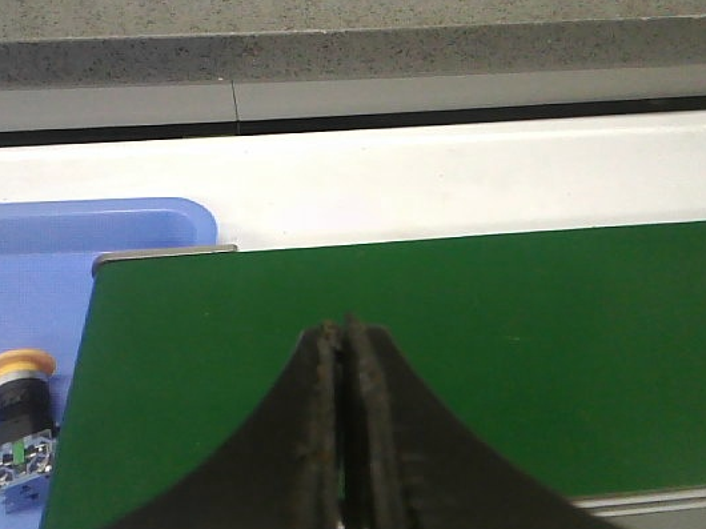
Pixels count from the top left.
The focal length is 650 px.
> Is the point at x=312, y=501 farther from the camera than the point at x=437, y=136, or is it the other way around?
The point at x=437, y=136.
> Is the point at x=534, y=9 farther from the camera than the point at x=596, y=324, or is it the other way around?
The point at x=534, y=9.
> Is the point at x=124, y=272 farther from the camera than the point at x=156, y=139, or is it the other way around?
The point at x=156, y=139.
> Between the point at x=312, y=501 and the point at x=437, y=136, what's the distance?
496 mm.
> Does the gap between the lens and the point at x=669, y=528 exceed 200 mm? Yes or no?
Yes.
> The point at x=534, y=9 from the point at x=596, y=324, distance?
268 mm.
